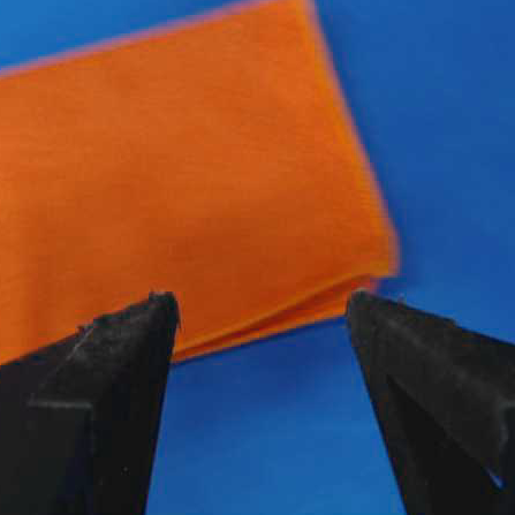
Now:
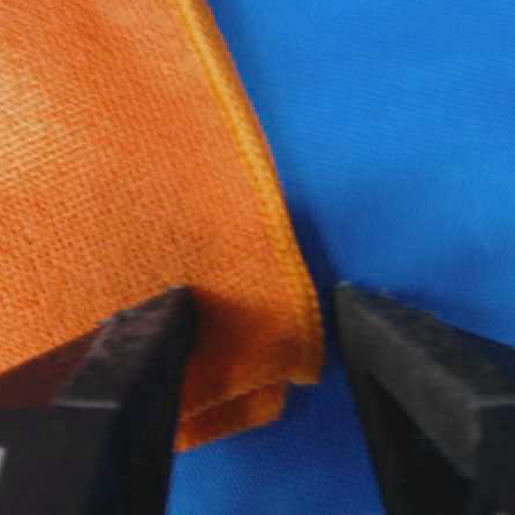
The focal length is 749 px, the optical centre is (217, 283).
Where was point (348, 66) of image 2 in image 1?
[422, 140]
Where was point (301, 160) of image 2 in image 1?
[394, 185]
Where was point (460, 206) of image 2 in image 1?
[484, 215]
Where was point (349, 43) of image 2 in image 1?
[423, 128]
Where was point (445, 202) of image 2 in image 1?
[476, 212]
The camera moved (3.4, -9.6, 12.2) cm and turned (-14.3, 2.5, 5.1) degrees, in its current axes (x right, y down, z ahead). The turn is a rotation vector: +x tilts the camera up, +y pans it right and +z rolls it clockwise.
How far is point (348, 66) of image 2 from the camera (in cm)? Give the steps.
In image 1: (422, 140)
Lens distortion: small
Without the rotation = (422, 140) rotated by (14.3, -2.5, -5.1) degrees = (380, -83)
Disparity in y = -83 − 66 = -149 px
Pixels from centre = -83 − 283 = -366 px
Depth = (focal length × move down − pixels from centre × move ahead) ÷ disparity = (749 × (-9.6) − (-366) × 12.2) ÷ (-149) = (-7190.4 − (-4465.2)) ÷ (-149) = -2725.2 ÷ (-149) = 18.3 cm
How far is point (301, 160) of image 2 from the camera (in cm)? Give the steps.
In image 1: (394, 185)
Lens distortion: small
Without the rotation = (394, 185) rotated by (14.3, -2.5, -5.1) degrees = (352, -29)
Disparity in y = -29 − 160 = -189 px
Pixels from centre = -29 − 283 = -312 px
Depth = (focal length × move down − pixels from centre × move ahead) ÷ disparity = (749 × (-9.6) − (-312) × 12.2) ÷ (-189) = (-7190.4 − (-3806.4)) ÷ (-189) = -3384 ÷ (-189) = 17.9 cm
